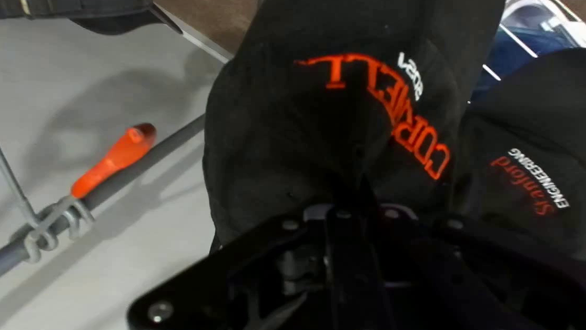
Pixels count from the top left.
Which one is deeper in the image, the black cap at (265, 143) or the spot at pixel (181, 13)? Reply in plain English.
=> Of the spot at pixel (181, 13) and the black cap at (265, 143), the one sitting further away is the spot at pixel (181, 13).
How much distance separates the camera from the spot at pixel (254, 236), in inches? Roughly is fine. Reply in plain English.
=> The spot at pixel (254, 236) lies at roughly 5in from the camera.
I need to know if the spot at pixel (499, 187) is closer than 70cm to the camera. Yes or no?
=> yes
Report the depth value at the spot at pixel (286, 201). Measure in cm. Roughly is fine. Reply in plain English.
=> The range from the camera to the spot at pixel (286, 201) is 16cm.
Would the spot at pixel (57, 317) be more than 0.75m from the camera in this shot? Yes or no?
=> no
